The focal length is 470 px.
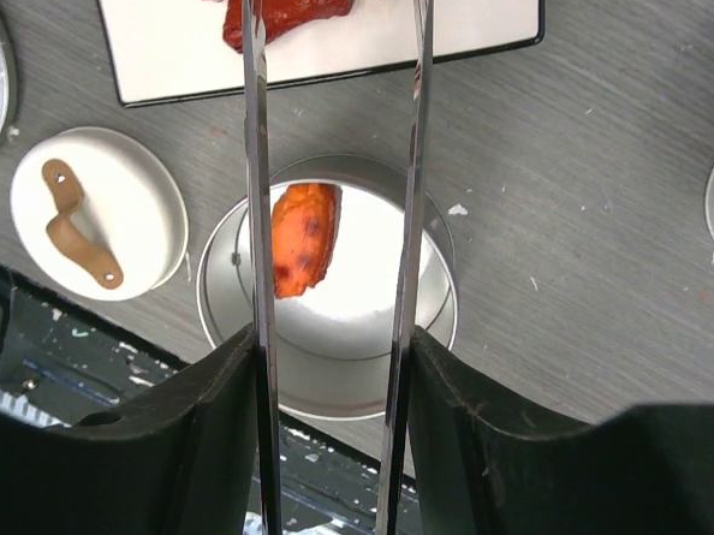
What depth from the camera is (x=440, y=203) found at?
27.3 cm

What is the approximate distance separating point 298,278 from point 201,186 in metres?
0.084

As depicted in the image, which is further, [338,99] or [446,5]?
[338,99]

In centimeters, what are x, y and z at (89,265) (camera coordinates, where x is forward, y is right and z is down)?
(27.9, -16.2, -0.1)

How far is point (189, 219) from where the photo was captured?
295 mm

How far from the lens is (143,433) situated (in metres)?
0.059

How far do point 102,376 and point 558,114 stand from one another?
0.357 m

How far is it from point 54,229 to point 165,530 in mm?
249

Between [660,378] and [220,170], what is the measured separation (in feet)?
0.987

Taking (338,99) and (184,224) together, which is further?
(184,224)

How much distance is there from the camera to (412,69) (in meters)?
0.247

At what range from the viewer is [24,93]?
27.6 cm

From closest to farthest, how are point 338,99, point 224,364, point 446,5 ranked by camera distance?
1. point 224,364
2. point 446,5
3. point 338,99

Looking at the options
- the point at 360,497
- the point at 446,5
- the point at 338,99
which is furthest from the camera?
the point at 360,497

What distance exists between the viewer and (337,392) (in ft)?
0.936

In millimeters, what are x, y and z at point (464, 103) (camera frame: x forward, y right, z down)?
(251, 56, -86)

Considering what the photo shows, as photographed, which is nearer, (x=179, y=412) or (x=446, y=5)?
(x=179, y=412)

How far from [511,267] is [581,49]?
118 mm

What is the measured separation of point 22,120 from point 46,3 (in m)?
0.071

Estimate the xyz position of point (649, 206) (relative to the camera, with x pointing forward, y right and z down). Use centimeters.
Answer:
(26.0, 15.9, -3.3)

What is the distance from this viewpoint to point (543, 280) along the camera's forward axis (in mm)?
283

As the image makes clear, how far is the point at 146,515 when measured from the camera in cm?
5.9

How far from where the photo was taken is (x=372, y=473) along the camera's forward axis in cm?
35.8
